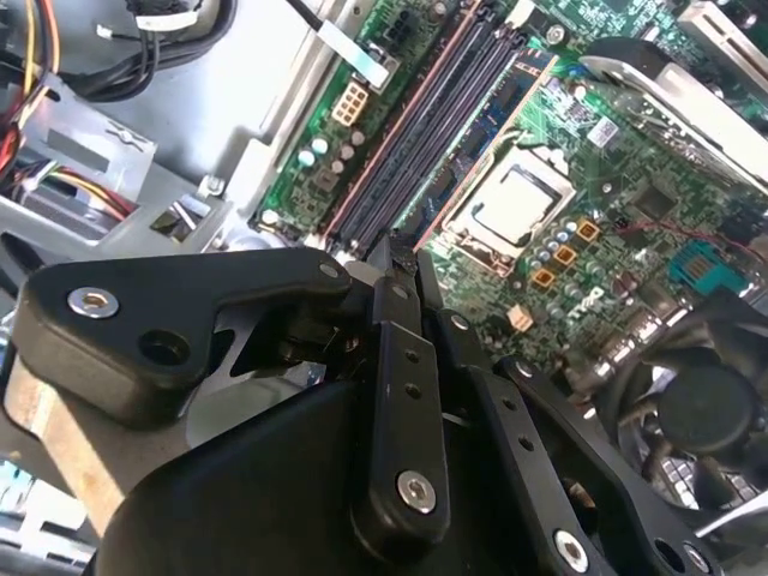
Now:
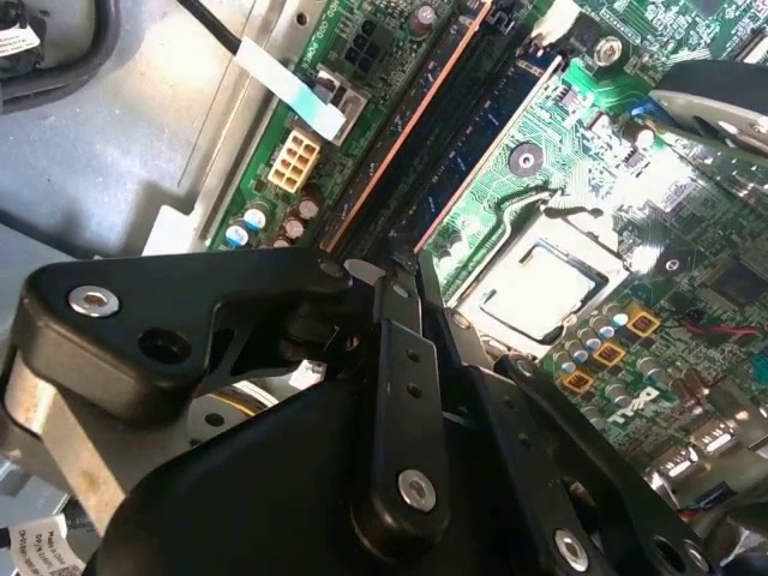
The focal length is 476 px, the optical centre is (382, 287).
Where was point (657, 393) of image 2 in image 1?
[602, 291]
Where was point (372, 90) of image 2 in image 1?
[402, 58]
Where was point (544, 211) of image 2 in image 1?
[516, 145]
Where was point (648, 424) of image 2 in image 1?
[597, 318]
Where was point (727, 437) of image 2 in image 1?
[655, 326]
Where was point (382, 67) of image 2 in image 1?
[409, 43]
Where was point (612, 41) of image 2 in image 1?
[558, 28]
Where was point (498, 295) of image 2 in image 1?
[485, 208]
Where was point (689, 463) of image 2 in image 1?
[628, 350]
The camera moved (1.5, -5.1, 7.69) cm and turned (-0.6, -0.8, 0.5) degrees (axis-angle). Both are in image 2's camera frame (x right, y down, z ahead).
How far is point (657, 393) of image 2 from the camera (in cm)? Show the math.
Same point in image 1: (602, 291)
Lens distortion: small
With the camera's turn undone = (602, 291) rotated by (0.6, 0.8, -0.5) degrees = (610, 284)
Shift in y = 284 − 393 = -109 px
Pixels from centre = 284 − 287 = -3 px
Depth = (focal length × move down − pixels from centre × move ahead) / shift = (476 × (-5.1) − (-3) × 7.69) / (-109) = (-2427.6 − (-23.07)) / (-109) = -2404.53 / (-109) = 22.1 cm
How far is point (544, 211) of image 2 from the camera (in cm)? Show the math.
Same point in image 1: (516, 145)
Lens distortion: small
With the camera's turn undone = (516, 145) rotated by (0.6, 0.8, -0.5) degrees = (522, 138)
Shift in y = 138 − 211 = -73 px
Pixels from centre = 138 − 287 = -149 px
Depth = (focal length × move down − pixels from centre × move ahead) / shift = (476 × (-5.1) − (-149) × 7.69) / (-73) = (-2427.6 − (-1145.81)) / (-73) = -1281.79 / (-73) = 17.6 cm
